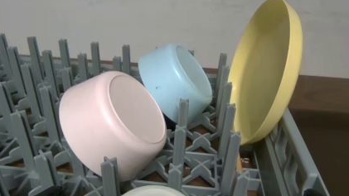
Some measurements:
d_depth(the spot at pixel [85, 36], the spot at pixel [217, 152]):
11 inches
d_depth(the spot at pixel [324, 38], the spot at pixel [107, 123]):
13 inches
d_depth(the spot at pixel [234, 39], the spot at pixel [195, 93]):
9 inches
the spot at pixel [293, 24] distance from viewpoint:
10 inches
